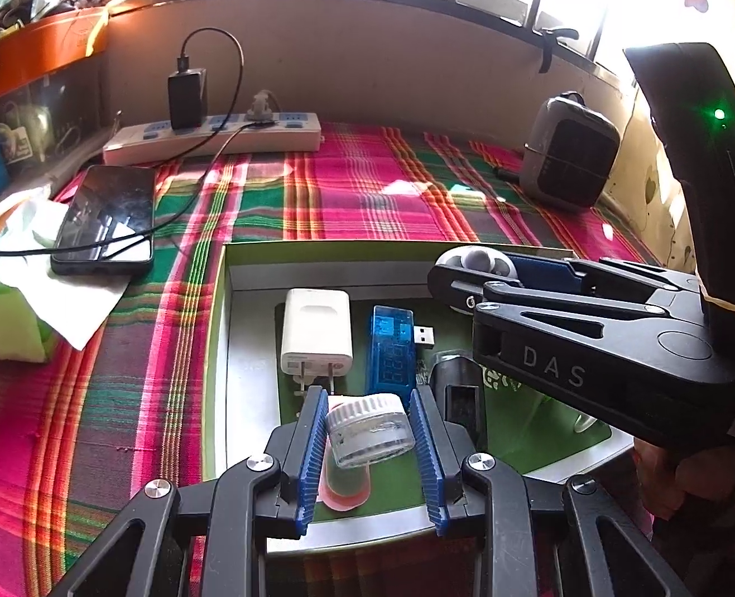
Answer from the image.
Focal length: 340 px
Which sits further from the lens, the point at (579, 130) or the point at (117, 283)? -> The point at (579, 130).
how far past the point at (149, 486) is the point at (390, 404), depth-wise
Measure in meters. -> 0.043m.
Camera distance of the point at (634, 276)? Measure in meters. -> 0.123m.
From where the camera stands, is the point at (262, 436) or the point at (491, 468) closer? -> The point at (491, 468).
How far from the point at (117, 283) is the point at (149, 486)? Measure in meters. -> 0.164m.
